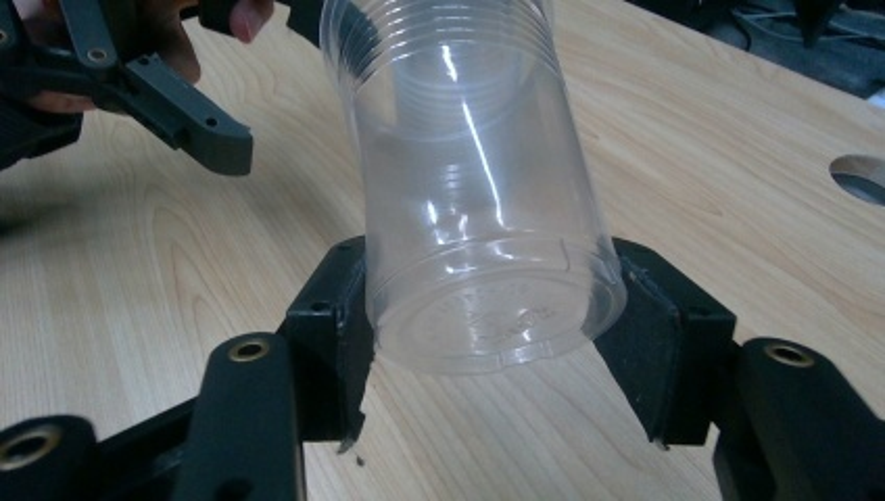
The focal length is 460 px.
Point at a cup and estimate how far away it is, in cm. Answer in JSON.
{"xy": [495, 287], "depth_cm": 7.4}
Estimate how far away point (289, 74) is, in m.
0.407
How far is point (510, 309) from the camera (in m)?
0.080
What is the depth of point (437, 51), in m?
0.086
